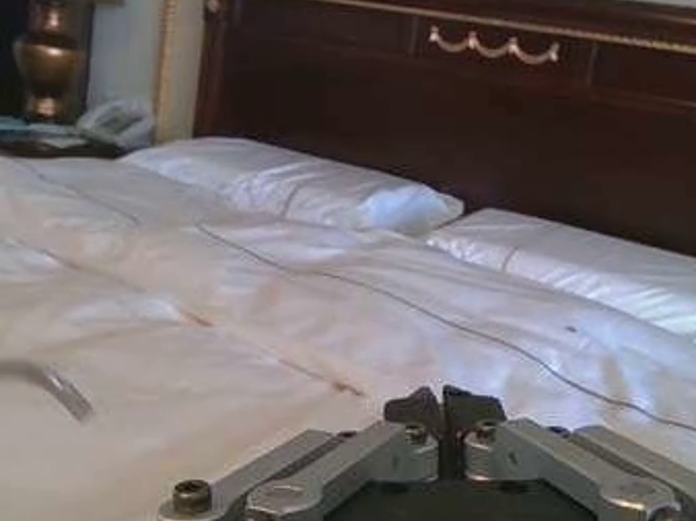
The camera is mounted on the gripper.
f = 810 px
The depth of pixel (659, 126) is 1.756 m.
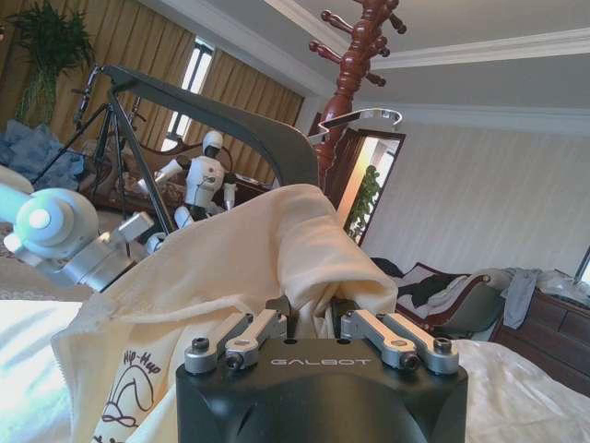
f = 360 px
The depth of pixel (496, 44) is 2.899 m.
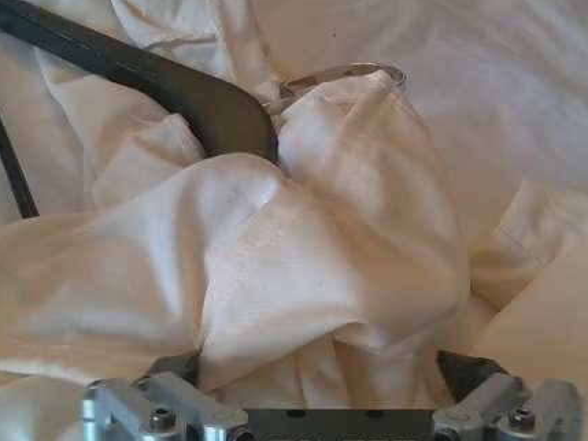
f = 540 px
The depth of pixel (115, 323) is 0.209 m.
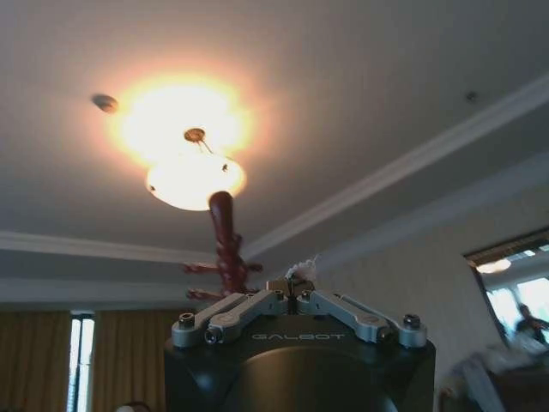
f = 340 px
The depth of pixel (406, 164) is 2.856 m.
